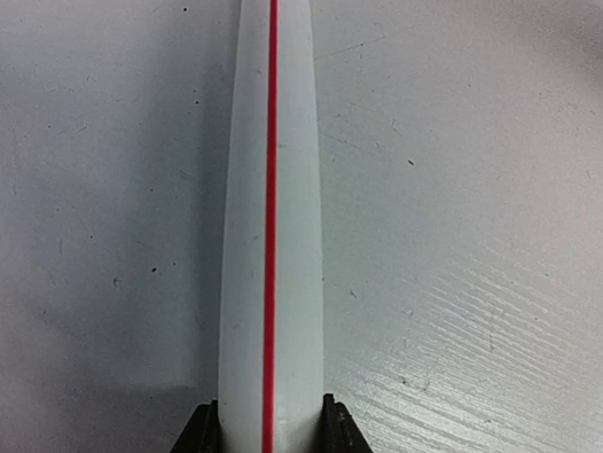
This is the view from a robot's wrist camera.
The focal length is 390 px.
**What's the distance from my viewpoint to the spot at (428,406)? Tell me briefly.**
Estimated at 0.105 m.

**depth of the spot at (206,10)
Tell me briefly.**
0.151 m.

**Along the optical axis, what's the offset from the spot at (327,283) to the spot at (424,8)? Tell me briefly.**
Roughly 0.044 m farther from the camera.

